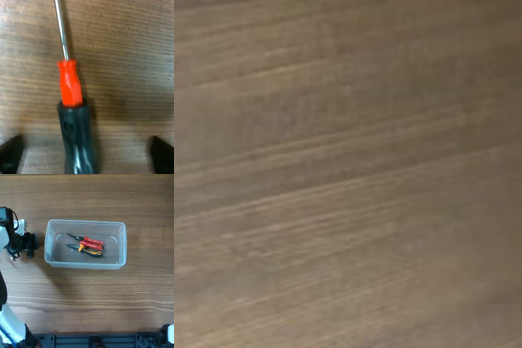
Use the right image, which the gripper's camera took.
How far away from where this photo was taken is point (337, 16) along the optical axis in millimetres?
433

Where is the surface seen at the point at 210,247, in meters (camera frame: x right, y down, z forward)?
(-0.074, 0.039, 0.378)

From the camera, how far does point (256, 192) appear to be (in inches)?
15.42

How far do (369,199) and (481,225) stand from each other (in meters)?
0.066

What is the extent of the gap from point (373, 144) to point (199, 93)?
0.104 m

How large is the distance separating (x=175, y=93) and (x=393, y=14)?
14.3 cm

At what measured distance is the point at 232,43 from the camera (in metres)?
0.413

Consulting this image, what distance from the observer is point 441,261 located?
40.6 cm

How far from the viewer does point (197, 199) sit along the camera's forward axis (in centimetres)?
38.3

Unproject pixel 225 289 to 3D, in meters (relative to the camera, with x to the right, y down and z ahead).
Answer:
(-0.065, 0.061, 0.373)

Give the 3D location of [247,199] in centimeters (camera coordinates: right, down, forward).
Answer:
(-5.6, 1.4, 39.0)

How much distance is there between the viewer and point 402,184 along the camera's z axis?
0.413 meters

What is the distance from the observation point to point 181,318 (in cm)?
36.4

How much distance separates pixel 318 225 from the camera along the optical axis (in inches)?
15.54

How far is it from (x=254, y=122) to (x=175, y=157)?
4.9 cm

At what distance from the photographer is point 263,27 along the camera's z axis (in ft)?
1.378
